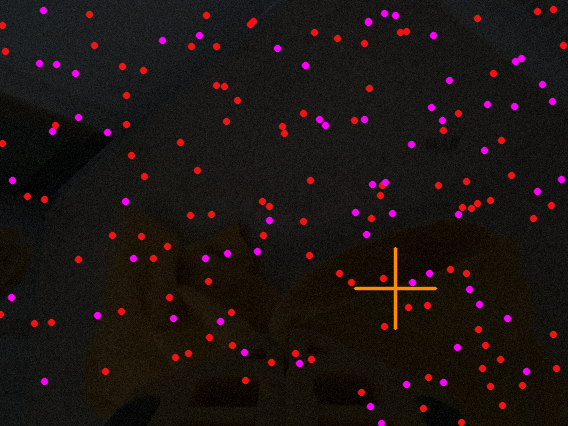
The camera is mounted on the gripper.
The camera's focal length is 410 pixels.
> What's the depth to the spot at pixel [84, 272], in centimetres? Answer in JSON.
{"estimate_cm": 66.7}
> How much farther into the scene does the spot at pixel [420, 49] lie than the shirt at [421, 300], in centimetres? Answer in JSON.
{"estimate_cm": 23.3}
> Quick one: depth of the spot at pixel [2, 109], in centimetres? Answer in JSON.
{"estimate_cm": 70.6}
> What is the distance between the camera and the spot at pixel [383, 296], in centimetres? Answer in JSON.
{"estimate_cm": 10.6}
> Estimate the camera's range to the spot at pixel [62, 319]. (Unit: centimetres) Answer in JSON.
{"estimate_cm": 67.9}
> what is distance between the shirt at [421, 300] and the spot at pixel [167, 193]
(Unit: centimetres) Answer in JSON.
{"estimate_cm": 48.9}
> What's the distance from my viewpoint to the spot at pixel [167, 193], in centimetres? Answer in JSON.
{"estimate_cm": 55.6}
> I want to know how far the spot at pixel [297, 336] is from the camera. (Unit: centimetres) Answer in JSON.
{"estimate_cm": 8.5}
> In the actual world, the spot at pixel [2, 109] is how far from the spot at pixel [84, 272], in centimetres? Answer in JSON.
{"estimate_cm": 33.0}
